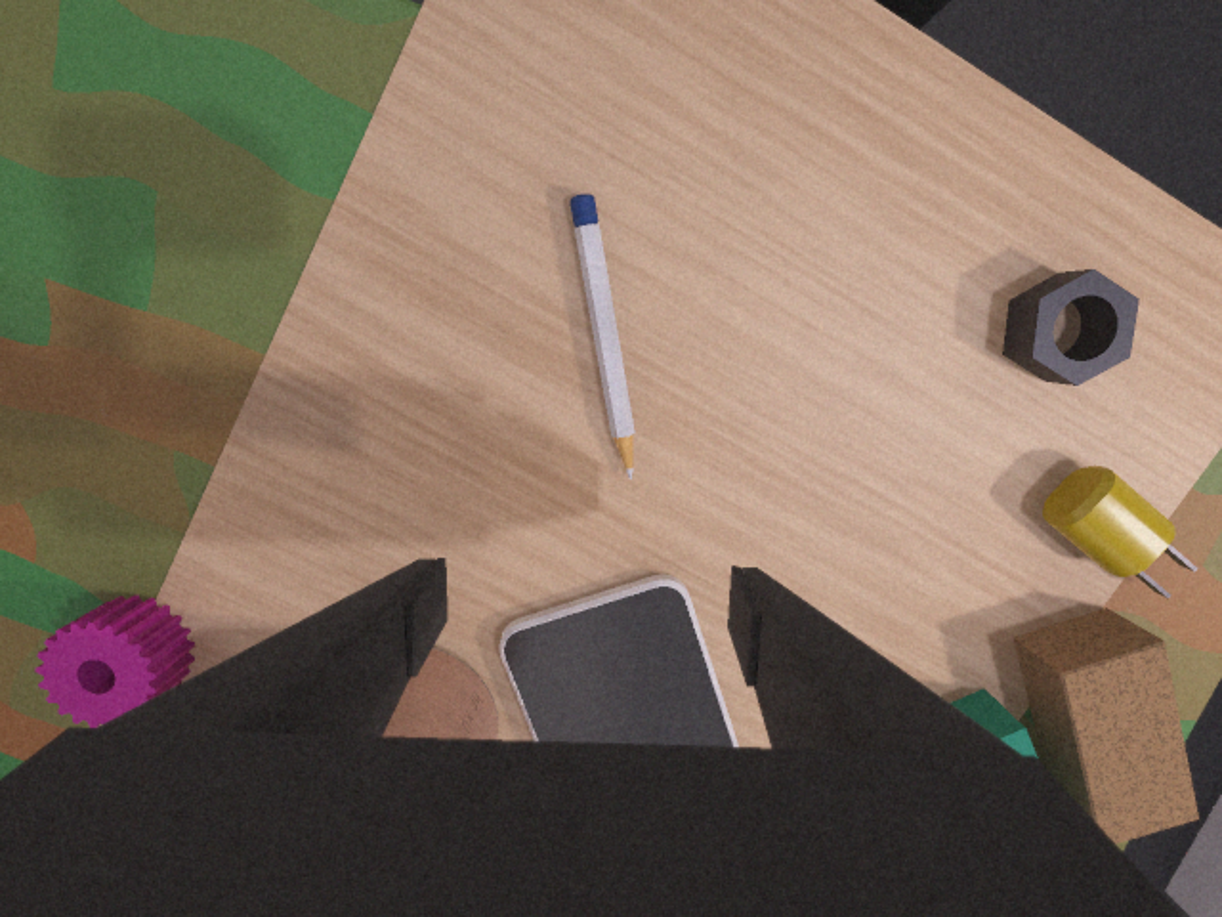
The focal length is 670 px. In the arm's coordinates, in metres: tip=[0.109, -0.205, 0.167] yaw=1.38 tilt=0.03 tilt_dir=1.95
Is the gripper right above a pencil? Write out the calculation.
Pencil: pixel (604, 323)
Where the gripper would land: (592, 504)
Error right in the picture ≈ 0.003 m
Error up in the picture ≈ 0.064 m
Picture right, in the arm's axes = (cos(yaw), sin(yaw)) = (cos(1.38), sin(1.38)) = (0.190, 0.982)
Picture up, in the arm's axes = (-sin(yaw), cos(yaw)) = (-0.982, 0.190)
Move = error right · picture right + error up · picture up = 0.003 · (0.190, 0.982) + 0.064 · (-0.982, 0.190) = (-0.062, 0.015) m
Target = tip + move = (0.109, -0.205) + (-0.062, 0.015) = (0.047, -0.190) m
Length of the move = √((-0.062)² + 0.015²) = 0.064 m
Lined up (within 0.02 m)? 0.064 ≥ 0.02, so no
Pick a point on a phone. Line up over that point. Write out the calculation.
Phone: pixel (617, 669)
Where the gripper would land: (592, 504)
Error right in the picture ≈ 0.011 m
Error up in the picture ≈ -0.061 m
Picture right, in the arm's axes = (cos(yaw), sin(yaw)) = (cos(1.38), sin(1.38)) = (0.190, 0.982)
Picture up, in the arm's axes = (-sin(yaw), cos(yaw)) = (-0.982, 0.190)
Move = error right · picture right + error up · picture up = 0.011 · (0.190, 0.982) + (-0.061) · (-0.982, 0.190) = (0.062, -0.001) m
Target = tip + move = (0.109, -0.205) + (0.062, -0.001) = (0.171, -0.206) m
Length of the move = √(0.062² + (-0.001)²) = 0.062 m
Lined up to begin with (within 0.02 m)? 0.062 ≥ 0.02, so no
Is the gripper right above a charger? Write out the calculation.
Charger: pixel (1112, 524)
Where the gripper would land: (592, 504)
Error right in the picture ≈ 0.176 m
Error up in the picture ≈ 0.002 m
Picture right, in the arm's axes = (cos(yaw), sin(yaw)) = (cos(1.38), sin(1.38)) = (0.190, 0.982)
Picture up, in the arm's axes = (-sin(yaw), cos(yaw)) = (-0.982, 0.190)
Move = error right · picture right + error up · picture up = 0.176 · (0.190, 0.982) + 0.002 · (-0.982, 0.190) = (0.031, 0.173) m
Target = tip + move = (0.109, -0.205) + (0.031, 0.173) = (0.140, -0.032) m
Length of the move = √(0.031² + 0.173²) = 0.176 m
Lined up (within 0.02 m)? 0.176 ≥ 0.02, so no
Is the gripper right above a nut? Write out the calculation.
Nut: pixel (1096, 327)
Where the gripper would land: (592, 504)
Error right in the picture ≈ 0.168 m
Error up in the picture ≈ 0.067 m
Picture right, in the arm's axes = (cos(yaw), sin(yaw)) = (cos(1.38), sin(1.38)) = (0.190, 0.982)
Picture up, in the arm's axes = (-sin(yaw), cos(yaw)) = (-0.982, 0.190)
Move = error right · picture right + error up · picture up = 0.168 · (0.190, 0.982) + 0.067 · (-0.982, 0.190) = (-0.034, 0.178) m
Target = tip + move = (0.109, -0.205) + (-0.034, 0.178) = (0.075, -0.027) m
Length of the move = √((-0.034)² + 0.178²) = 0.181 m
Lined up (within 0.02 m)? 0.181 ≥ 0.02, so no
